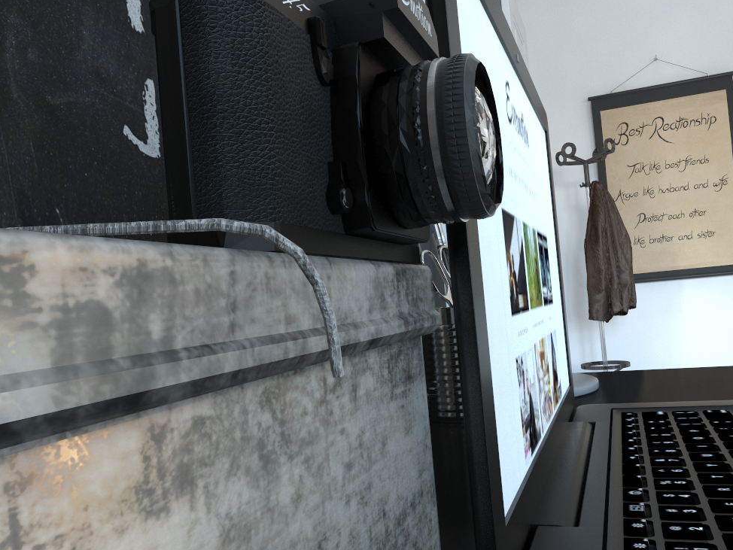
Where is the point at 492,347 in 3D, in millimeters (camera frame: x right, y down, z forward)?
(55, 32, 290)

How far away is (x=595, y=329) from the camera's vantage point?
13.2 feet

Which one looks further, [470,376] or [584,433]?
[584,433]

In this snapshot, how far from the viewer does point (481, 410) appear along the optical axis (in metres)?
0.25

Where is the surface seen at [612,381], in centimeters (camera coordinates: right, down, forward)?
(35, 15, 94)

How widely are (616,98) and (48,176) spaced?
3.99 metres

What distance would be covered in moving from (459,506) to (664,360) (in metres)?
3.84

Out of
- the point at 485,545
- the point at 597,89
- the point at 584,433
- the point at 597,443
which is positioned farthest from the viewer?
the point at 597,89

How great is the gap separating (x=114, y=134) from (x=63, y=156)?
6cm

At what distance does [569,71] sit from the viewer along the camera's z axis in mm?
4087

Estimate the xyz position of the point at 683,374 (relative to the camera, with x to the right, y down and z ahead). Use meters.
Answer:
(0.45, 0.14, 0.95)

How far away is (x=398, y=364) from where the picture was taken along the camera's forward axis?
0.21m

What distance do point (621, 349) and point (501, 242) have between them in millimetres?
3928

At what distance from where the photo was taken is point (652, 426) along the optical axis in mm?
542

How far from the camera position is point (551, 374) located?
1.65 ft

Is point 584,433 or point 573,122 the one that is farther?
point 573,122

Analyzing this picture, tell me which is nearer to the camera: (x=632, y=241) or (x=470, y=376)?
(x=470, y=376)

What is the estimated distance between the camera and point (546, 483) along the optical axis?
0.40m

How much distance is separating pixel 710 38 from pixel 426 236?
4293 mm

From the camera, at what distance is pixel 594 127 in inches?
157

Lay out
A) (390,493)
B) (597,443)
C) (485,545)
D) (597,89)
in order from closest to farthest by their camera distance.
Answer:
(390,493)
(485,545)
(597,443)
(597,89)

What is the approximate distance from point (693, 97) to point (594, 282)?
1.27 metres

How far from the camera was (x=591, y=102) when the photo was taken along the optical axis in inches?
158
